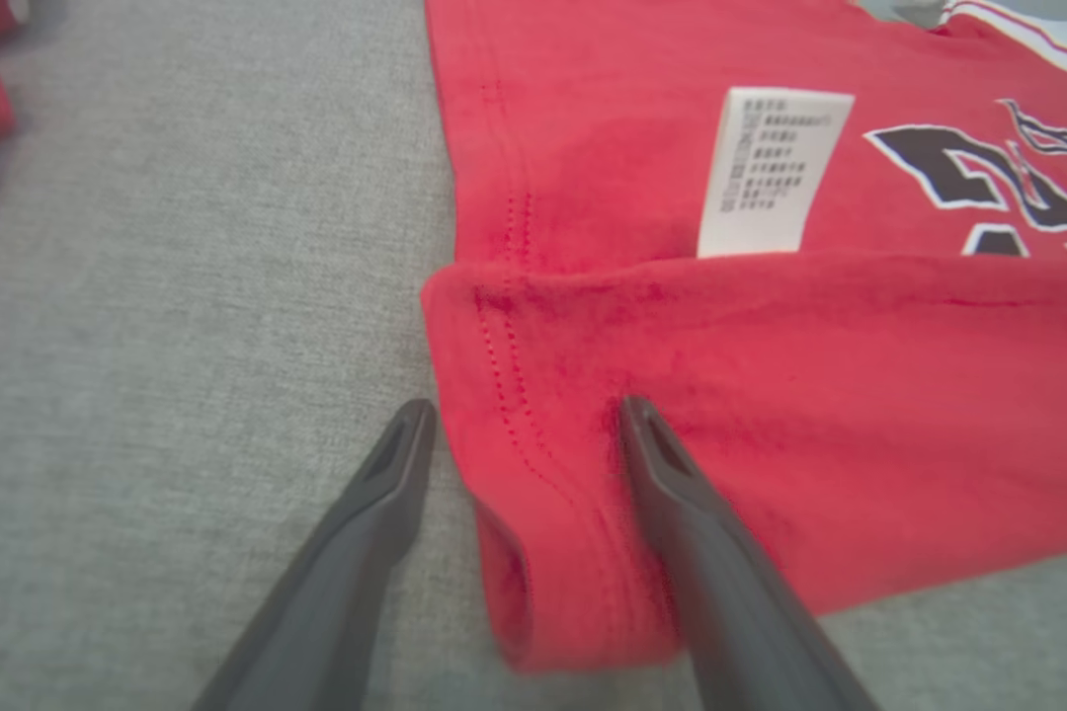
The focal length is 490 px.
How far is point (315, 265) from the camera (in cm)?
10.8
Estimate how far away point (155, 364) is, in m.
0.093
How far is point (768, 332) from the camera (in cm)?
10.7
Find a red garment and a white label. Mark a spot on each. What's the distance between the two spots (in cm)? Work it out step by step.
Red garment: pixel (906, 388), depth ~ 10.5 cm
White label: pixel (779, 121), depth ~ 8.8 cm
Gap in the image plane ~ 6.2 cm
Depth gap = 10.5 - 8.8 = 1.7 cm
Distance = sqrt(gap in the image plane**2 + depth gap**2) = sqrt(6.2**2 + 1.7**2) = 6.4 cm
